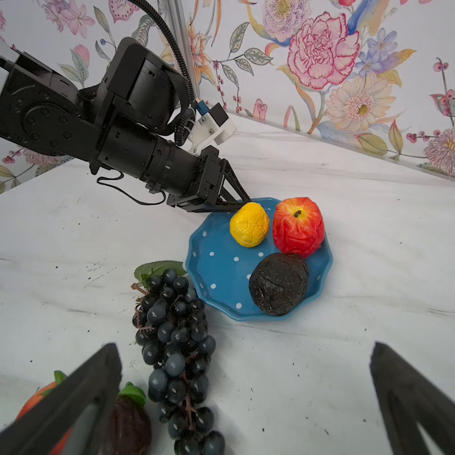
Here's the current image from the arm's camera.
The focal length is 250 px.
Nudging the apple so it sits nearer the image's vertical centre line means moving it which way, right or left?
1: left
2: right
1
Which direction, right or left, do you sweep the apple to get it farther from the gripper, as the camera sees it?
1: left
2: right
2
